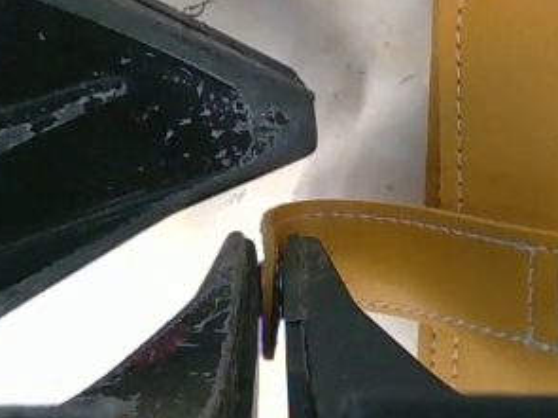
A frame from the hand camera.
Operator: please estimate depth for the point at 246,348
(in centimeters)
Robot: Roughly 9.4 centimeters.
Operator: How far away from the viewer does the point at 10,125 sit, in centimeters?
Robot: It's 11.2 centimeters away.
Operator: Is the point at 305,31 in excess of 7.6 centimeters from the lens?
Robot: yes
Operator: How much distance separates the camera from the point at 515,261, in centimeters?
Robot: That's 13.0 centimeters.
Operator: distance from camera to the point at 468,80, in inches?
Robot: Estimated at 5.2 inches.
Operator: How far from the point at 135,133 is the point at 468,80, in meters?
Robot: The distance is about 0.054 meters.
